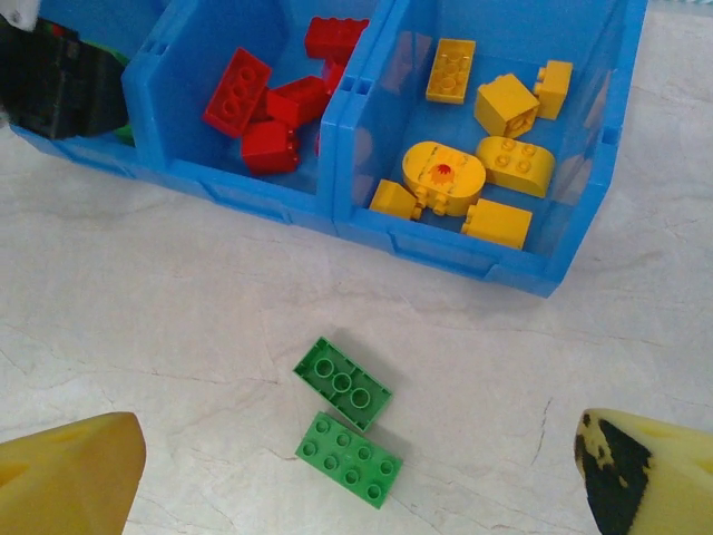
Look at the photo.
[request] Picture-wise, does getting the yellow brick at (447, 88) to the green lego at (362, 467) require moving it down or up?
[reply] down
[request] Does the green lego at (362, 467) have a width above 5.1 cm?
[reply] no
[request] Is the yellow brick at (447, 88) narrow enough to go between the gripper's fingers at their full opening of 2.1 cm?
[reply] no
